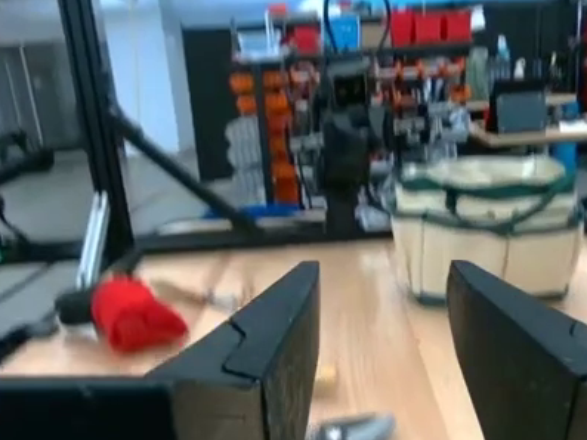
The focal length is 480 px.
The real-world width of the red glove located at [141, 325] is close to 6.1 cm.
